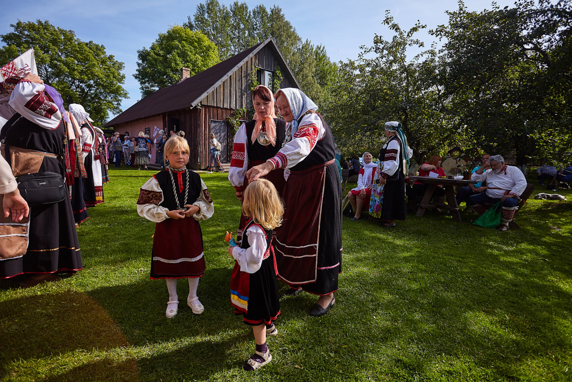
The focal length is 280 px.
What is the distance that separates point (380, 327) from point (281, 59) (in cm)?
1819

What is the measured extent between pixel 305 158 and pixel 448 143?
33.0 ft

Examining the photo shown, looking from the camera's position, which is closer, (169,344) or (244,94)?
(169,344)

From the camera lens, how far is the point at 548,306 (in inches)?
121

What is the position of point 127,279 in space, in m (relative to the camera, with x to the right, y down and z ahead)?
(-1.84, 1.02, 3.23)

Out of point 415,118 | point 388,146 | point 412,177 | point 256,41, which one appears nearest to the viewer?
point 388,146

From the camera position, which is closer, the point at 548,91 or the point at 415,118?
the point at 548,91

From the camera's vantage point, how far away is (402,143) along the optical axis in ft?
19.3

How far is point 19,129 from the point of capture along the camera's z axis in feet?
9.30

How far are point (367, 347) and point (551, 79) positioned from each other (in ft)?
30.7

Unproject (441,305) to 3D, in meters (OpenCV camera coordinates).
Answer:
(1.67, 1.23, 3.01)

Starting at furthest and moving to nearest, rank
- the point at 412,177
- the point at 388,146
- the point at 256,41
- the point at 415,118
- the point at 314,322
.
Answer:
1. the point at 256,41
2. the point at 415,118
3. the point at 412,177
4. the point at 388,146
5. the point at 314,322

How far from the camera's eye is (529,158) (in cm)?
1320

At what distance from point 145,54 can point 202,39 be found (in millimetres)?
6890

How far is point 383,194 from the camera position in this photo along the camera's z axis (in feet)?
20.4

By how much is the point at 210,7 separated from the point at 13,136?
126 ft

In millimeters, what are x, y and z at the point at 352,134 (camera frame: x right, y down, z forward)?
(2719, -2291, 11438)

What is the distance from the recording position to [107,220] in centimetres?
545

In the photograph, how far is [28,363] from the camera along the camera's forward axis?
1978mm

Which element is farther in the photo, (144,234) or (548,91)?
(548,91)

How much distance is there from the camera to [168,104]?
17500 mm

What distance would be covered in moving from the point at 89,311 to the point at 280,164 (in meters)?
2.28

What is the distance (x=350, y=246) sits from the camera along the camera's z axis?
4.71m
